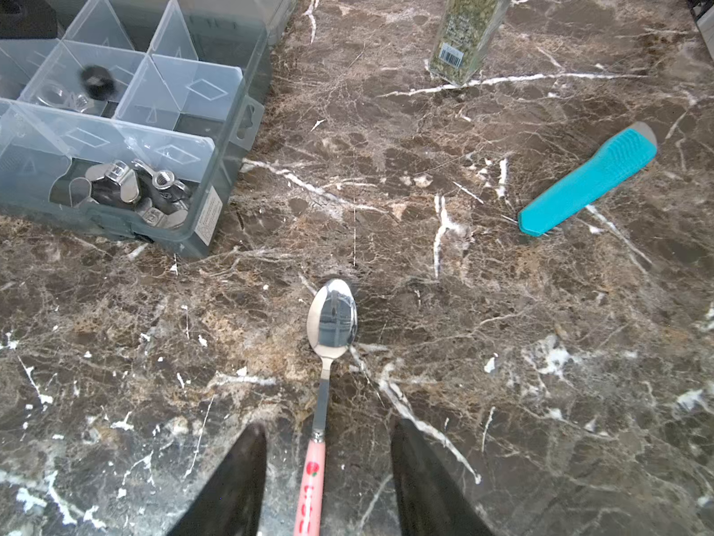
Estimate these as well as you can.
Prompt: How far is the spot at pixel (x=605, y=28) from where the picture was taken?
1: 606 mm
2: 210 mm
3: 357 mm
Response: 3

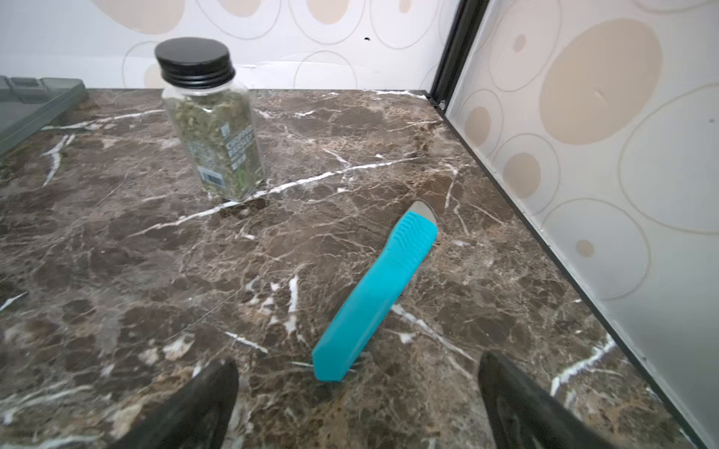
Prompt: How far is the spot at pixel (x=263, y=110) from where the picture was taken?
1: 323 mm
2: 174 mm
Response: 1

